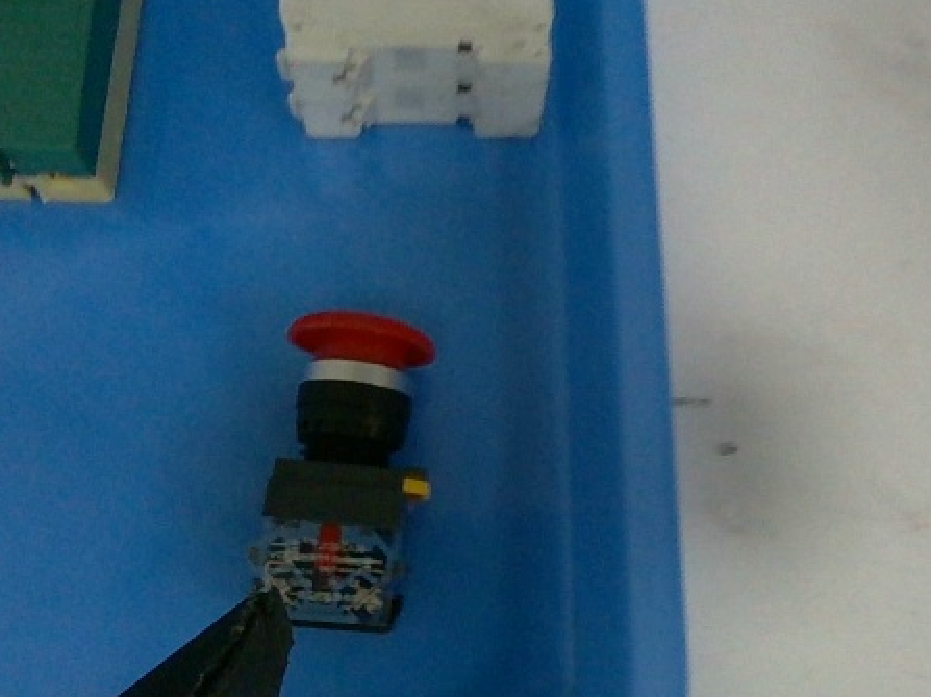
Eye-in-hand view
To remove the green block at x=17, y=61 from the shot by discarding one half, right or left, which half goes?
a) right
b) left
b) left

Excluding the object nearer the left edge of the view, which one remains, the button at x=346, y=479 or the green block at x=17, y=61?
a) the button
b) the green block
a) the button

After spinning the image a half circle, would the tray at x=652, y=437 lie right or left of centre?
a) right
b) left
b) left

